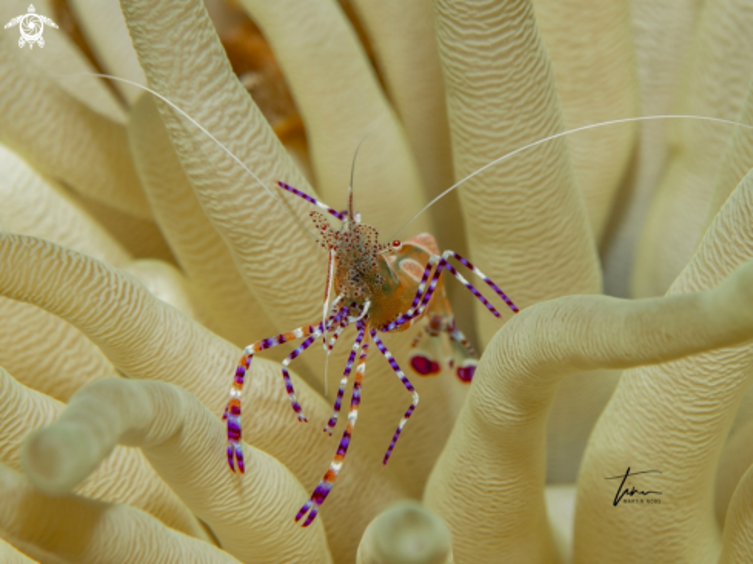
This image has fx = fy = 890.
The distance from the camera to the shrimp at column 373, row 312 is 7cm.
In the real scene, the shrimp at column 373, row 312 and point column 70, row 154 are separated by 3cm, point to point.
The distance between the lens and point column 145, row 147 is 6cm.
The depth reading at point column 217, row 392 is 6cm.
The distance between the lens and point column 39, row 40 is 7cm.
